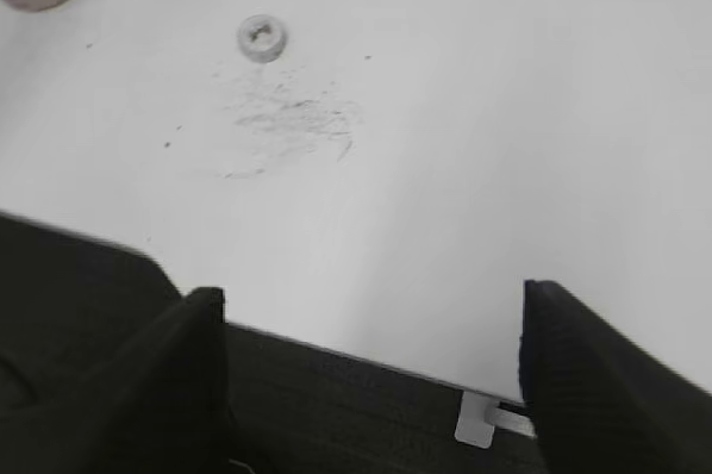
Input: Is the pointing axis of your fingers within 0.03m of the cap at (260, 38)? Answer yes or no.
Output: no
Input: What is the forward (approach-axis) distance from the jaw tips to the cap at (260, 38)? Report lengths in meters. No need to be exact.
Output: Roughly 0.29m.
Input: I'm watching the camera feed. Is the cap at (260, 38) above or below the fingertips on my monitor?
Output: Above.
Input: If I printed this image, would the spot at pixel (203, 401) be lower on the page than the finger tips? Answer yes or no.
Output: Yes.
